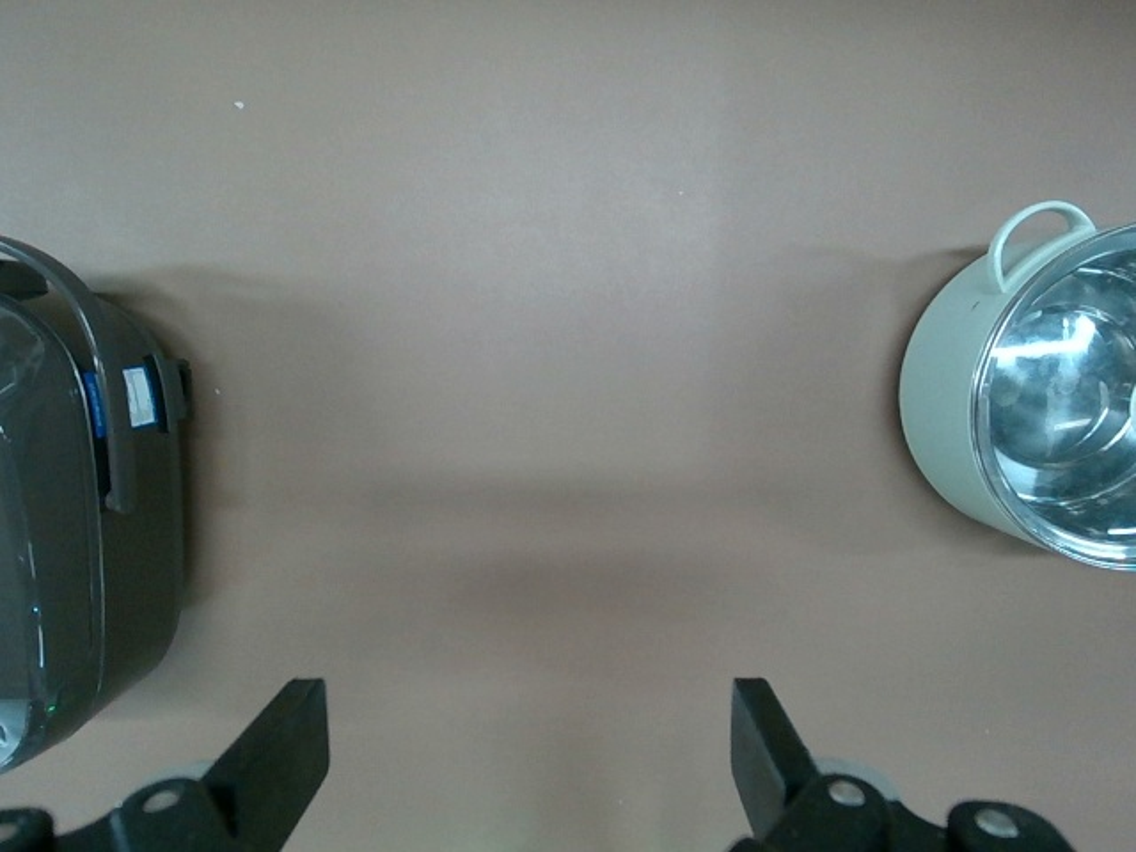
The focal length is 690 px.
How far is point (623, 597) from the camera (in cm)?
63.1
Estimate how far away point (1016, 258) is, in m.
0.492
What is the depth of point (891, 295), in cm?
58.6
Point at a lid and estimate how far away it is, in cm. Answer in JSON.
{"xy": [1055, 433], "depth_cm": 56.7}
